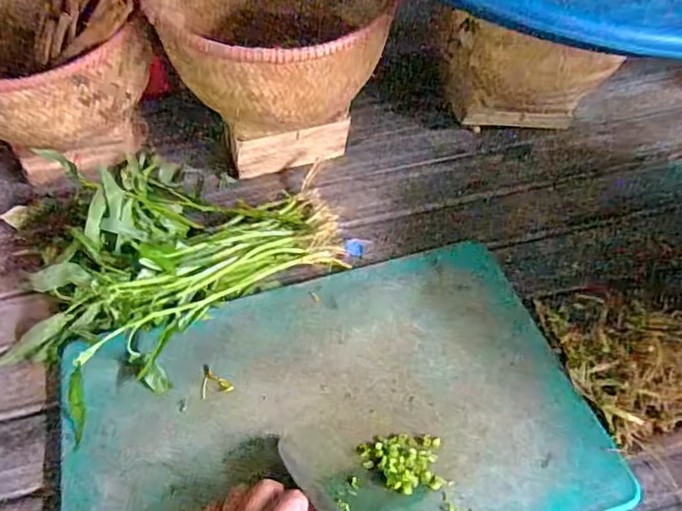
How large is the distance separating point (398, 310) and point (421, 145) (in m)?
0.278

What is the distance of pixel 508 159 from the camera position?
29.39 inches

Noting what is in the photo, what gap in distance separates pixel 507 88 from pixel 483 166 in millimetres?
93

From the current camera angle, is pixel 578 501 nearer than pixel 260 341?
Yes

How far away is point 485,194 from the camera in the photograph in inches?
28.18

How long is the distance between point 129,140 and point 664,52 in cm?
59.2

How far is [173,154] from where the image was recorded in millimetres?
772

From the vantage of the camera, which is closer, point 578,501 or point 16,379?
point 578,501

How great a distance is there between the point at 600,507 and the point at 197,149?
2.057ft

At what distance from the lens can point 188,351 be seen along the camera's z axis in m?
0.547

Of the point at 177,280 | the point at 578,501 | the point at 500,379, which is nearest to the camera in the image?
the point at 578,501

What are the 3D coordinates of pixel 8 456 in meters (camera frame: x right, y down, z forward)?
(-0.295, 0.178, 0.495)

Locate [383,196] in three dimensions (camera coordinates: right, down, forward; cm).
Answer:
(5.1, -7.0, 72.1)

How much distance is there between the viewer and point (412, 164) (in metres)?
0.750

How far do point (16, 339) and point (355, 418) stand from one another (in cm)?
36.2

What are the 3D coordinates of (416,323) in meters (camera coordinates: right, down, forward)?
(0.072, 0.067, 0.562)

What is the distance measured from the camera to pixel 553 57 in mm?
657

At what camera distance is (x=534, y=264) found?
0.632m

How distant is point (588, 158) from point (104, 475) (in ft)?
2.131

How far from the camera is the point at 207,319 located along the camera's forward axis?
0.573 meters

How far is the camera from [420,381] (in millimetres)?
524

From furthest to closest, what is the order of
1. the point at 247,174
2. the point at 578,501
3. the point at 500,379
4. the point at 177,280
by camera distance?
the point at 247,174, the point at 177,280, the point at 500,379, the point at 578,501

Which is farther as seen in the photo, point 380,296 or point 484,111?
point 484,111
